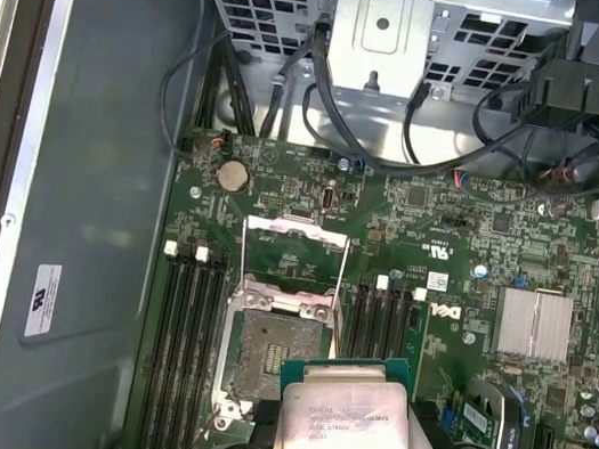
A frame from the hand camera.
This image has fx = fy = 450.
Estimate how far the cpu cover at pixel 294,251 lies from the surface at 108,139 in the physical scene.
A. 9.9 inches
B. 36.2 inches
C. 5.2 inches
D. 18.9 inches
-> C
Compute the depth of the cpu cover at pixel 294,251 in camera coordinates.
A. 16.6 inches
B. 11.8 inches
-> B
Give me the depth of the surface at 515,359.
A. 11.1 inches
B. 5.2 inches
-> A
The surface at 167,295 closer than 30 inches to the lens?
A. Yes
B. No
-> A
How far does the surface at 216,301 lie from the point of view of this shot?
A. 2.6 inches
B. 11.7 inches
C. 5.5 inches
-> B
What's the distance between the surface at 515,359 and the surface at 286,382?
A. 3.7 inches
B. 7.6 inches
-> B
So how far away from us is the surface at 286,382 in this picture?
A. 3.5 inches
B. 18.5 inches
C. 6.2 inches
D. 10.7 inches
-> C
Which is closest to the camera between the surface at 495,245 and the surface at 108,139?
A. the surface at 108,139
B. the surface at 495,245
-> A
